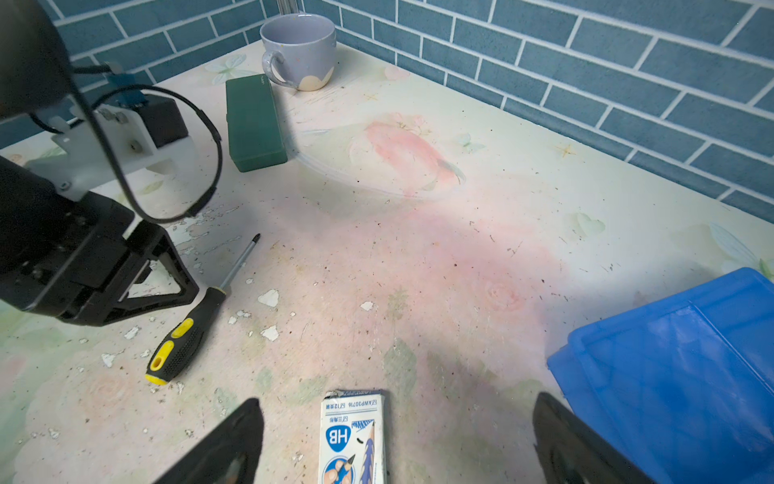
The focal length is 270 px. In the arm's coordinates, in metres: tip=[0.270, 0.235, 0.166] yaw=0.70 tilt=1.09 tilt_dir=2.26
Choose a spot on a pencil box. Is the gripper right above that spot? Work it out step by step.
Pencil box: at (354, 439)
Going straight down, the gripper lands at: (387, 436)
Offset right in the picture ≈ -0.025 m
Offset up in the picture ≈ -0.004 m
Picture right, in the arm's axes = (cos(yaw), sin(yaw)) = (cos(0.70), sin(0.70)) = (0.765, 0.644)
Picture up, in the arm's axes = (-sin(yaw), cos(yaw)) = (-0.644, 0.765)
Move = offset right × picture right + offset up × picture up = -0.025 × (0.765, 0.644) + (-0.004) × (-0.644, 0.765) = (-0.017, -0.019) m
Target = tip + move = (0.270, 0.235) + (-0.017, -0.019) = (0.253, 0.216) m
Distance to move = √((-0.017)² + (-0.019)²) = 0.025 m
Lined up (within 0.02 m)? 0.025 ≥ 0.02, so no
